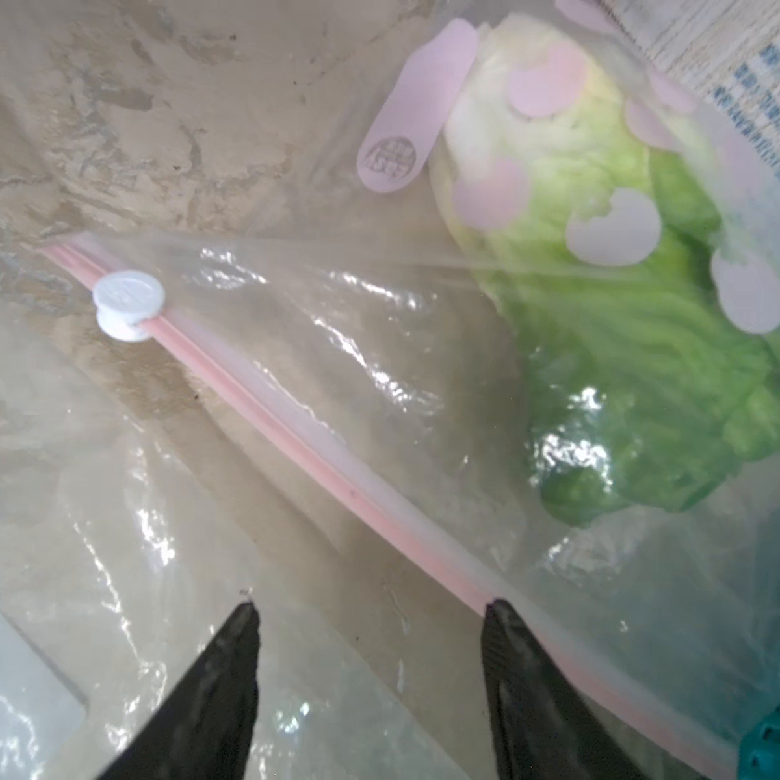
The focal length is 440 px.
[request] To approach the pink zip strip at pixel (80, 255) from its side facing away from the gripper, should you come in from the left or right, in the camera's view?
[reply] Left.
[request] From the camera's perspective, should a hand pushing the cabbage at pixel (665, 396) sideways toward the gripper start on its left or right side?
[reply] Right.
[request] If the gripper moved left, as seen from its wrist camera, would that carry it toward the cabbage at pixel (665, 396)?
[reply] No.
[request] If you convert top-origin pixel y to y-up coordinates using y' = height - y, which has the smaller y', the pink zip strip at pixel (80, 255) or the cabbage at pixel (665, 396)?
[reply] The cabbage.
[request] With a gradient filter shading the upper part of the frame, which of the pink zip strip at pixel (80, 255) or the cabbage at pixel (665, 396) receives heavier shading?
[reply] The pink zip strip.
